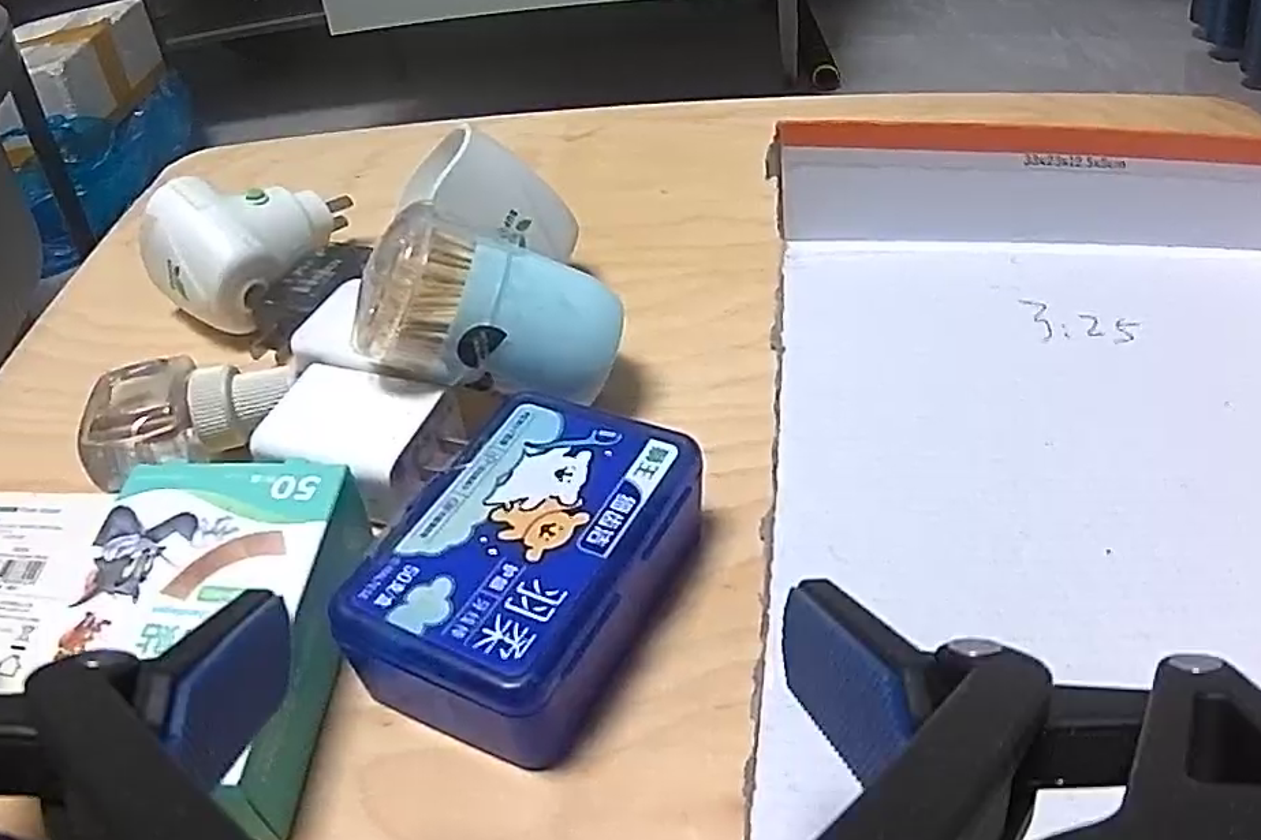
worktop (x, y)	[640, 780]
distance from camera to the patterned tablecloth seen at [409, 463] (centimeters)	Not in view
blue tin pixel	[522, 575]
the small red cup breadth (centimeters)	Small red cup not visible
